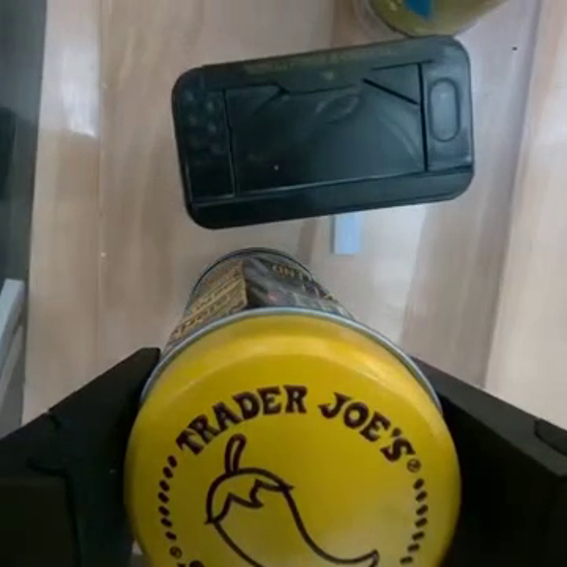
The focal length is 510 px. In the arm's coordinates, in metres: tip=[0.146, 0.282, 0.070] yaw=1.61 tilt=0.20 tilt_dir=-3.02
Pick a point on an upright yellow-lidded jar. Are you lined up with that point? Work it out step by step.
Upright yellow-lidded jar: at (292, 457)
Going straight down, the gripper lands at: (276, 373)
Error right in the image ≈ -0.001 m
Error up in the image ≈ 0.002 m
Image right, in the arm's axes = (cos(yaw), sin(yaw)) = (cos(1.61), sin(1.61)) = (-0.039, 0.999)
Image up, in the arm's axes = (-sin(yaw), cos(yaw)) = (-0.999, -0.039)
Move = error right × image right + error up × image up = -0.001 × (-0.039, 0.999) + 0.002 × (-0.999, -0.039) = (-0.002, -0.001) m
Target = tip + move = (0.146, 0.282) + (-0.002, -0.001) = (0.144, 0.281) m
Distance to move = √((-0.002)² + (-0.001)²) = 0.002 m
Lined up (within 0.02 m)? 0.002 < 0.02, so yes
